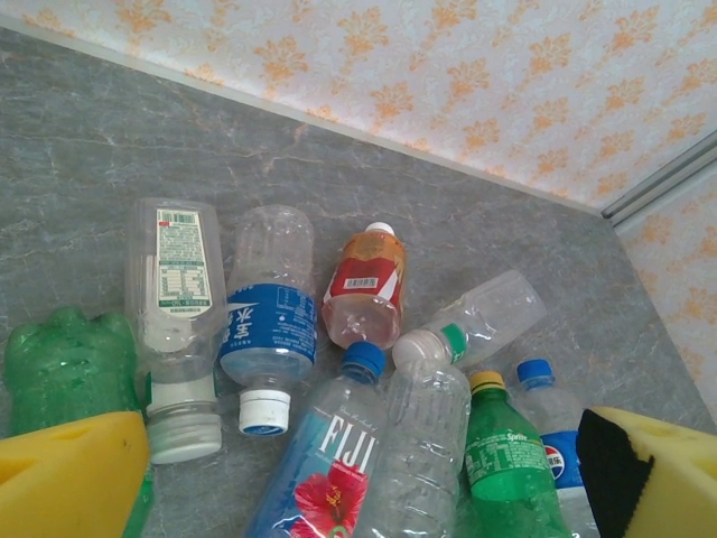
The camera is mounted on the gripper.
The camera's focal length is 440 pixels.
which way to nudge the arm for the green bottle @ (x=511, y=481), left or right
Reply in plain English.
For alignment with the green bottle @ (x=511, y=481), the direction of travel is right.
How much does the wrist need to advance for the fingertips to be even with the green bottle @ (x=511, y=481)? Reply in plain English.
The remaining forward travel before the fingers are even with the green bottle @ (x=511, y=481) is 14.8 cm.
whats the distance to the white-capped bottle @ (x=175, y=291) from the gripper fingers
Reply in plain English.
The white-capped bottle @ (x=175, y=291) lies roughly 19.8 cm from the fingertips.
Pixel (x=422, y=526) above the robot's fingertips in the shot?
No.
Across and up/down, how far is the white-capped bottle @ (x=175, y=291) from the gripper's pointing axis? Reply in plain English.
The sideways and vertical offset from the gripper's axis to the white-capped bottle @ (x=175, y=291) is 10.9 cm to the left and 5.3 cm down.
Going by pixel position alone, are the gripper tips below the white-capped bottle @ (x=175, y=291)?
Yes.
